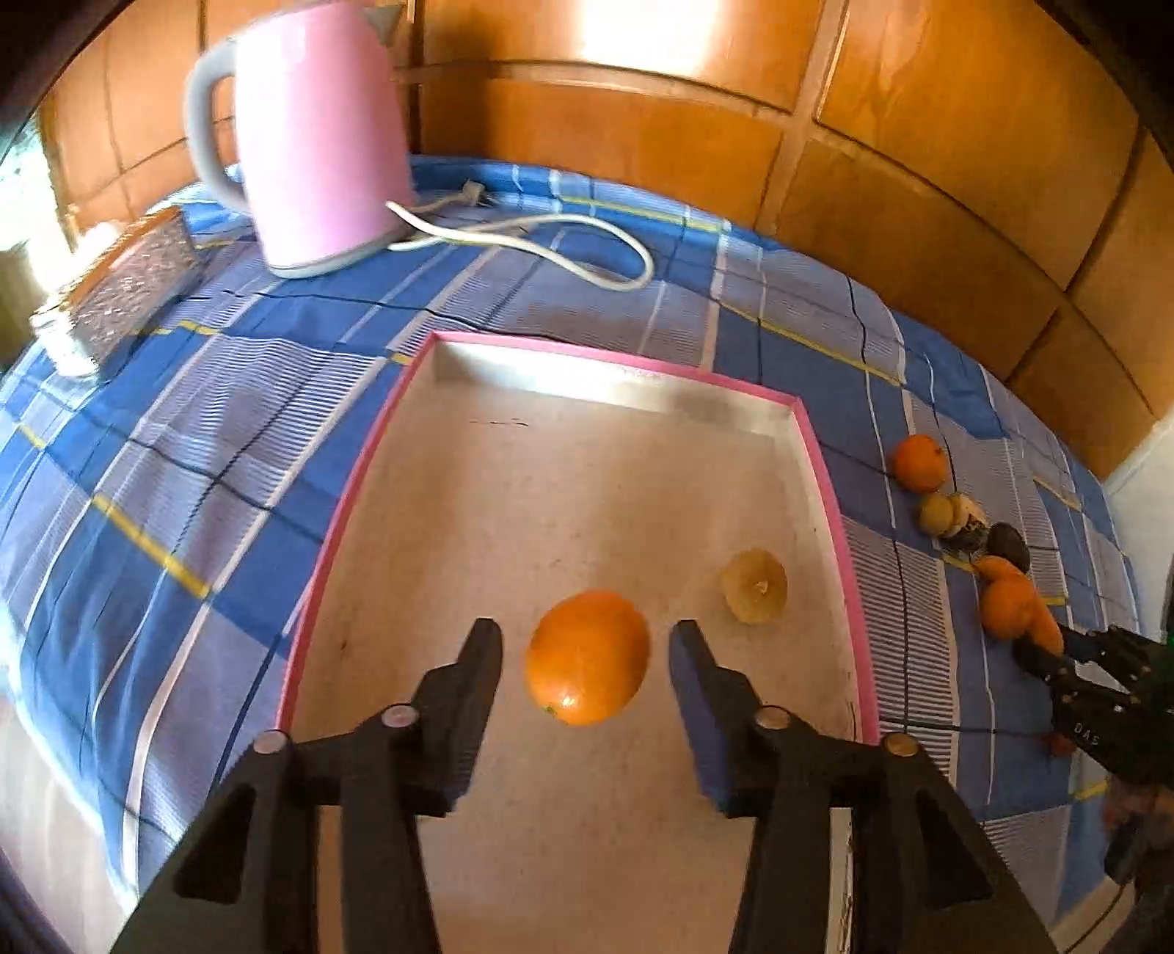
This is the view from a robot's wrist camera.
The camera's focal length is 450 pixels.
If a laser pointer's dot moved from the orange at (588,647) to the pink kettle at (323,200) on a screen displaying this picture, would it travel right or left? left
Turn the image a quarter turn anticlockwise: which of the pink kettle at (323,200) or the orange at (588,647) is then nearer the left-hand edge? the pink kettle
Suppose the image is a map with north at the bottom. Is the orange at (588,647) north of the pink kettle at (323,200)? yes
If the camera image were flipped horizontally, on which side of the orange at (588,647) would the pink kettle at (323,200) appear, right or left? right
